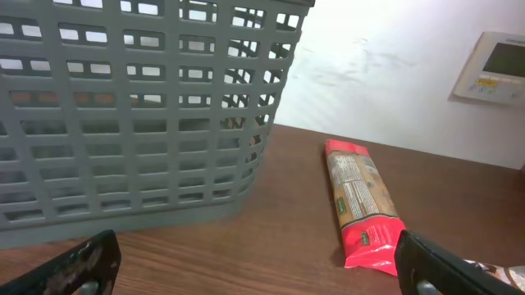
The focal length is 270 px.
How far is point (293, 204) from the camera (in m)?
0.384
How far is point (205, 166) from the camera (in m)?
0.275
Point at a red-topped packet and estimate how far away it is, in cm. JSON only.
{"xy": [371, 224], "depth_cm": 31.7}
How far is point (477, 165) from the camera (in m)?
0.594
